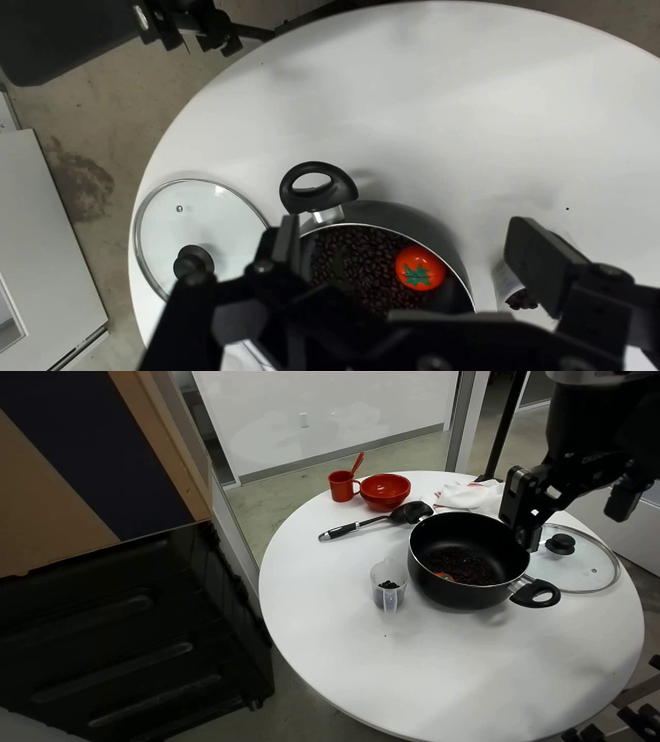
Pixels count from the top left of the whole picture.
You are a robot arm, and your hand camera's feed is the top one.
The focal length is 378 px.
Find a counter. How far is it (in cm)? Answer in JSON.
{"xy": [438, 88], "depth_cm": 43.1}
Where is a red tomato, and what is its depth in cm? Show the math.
Location: (419, 267)
Endpoints: (397, 254), (439, 286)
Size in the image = sqrt((439 - 397)^2 + (286 - 254)^2) = 53 px
True size: about 6.2 cm
Depth = focal length * true size / size in the image = 378 * 6.2 / 53 = 44.2 cm
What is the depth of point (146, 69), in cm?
144.5
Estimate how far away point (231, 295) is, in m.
0.11
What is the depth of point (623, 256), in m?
0.44
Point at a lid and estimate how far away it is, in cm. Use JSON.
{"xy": [203, 221], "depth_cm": 58.3}
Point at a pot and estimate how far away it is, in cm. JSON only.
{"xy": [417, 226], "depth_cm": 42.5}
